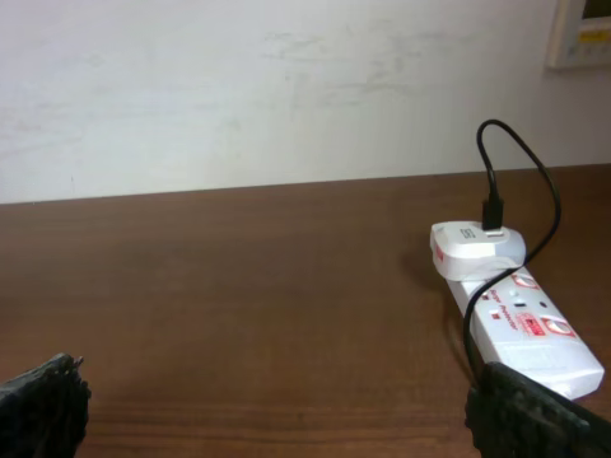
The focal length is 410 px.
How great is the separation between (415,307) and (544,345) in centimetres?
10.4

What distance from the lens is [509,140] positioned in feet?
1.993

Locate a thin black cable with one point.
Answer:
(539, 163)

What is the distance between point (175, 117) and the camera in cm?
58.0

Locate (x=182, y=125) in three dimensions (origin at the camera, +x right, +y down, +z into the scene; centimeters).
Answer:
(-17.7, -15.0, 58.5)

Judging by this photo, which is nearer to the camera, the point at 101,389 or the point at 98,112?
the point at 101,389

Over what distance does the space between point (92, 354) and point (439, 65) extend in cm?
52.8

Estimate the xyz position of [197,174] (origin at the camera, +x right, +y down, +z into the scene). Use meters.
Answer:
(-0.165, -0.083, 0.624)

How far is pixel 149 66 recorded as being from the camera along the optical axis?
54.4 centimetres

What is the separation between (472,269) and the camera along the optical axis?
351mm

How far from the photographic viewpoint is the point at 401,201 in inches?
21.90

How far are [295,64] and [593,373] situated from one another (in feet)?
1.511

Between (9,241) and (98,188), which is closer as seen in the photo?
(9,241)

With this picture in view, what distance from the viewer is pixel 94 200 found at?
63.0 cm

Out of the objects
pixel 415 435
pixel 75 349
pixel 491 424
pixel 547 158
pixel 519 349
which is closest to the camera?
pixel 491 424

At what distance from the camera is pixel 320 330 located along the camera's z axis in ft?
1.158

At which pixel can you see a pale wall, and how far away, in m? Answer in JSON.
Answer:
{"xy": [196, 88], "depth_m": 0.560}

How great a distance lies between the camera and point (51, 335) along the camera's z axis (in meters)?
0.364

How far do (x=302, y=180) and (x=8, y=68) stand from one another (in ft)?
1.442
